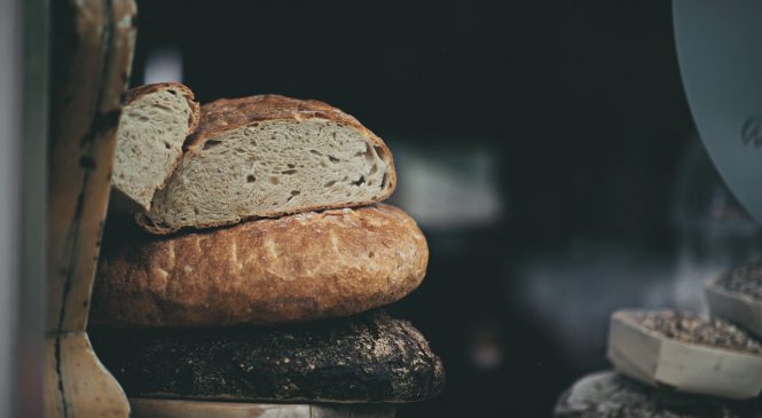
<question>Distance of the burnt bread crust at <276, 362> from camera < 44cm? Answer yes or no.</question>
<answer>no</answer>
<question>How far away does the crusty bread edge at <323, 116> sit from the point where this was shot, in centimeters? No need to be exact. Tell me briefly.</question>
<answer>About 89cm from the camera.</answer>
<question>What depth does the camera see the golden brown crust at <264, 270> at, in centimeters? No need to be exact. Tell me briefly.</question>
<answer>Around 85cm.</answer>
